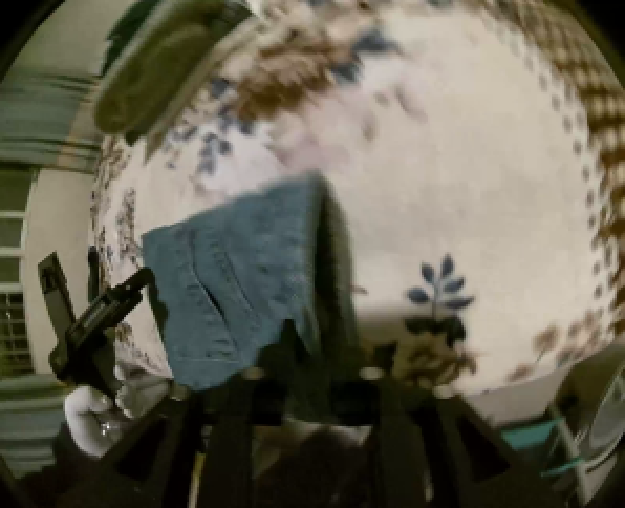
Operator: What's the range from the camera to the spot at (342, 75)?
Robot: 212 mm
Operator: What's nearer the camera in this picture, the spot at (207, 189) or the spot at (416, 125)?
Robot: the spot at (416, 125)
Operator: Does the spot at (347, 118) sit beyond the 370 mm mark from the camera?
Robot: no
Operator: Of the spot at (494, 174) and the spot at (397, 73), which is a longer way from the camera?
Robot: the spot at (397, 73)
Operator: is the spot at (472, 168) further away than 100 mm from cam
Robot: yes
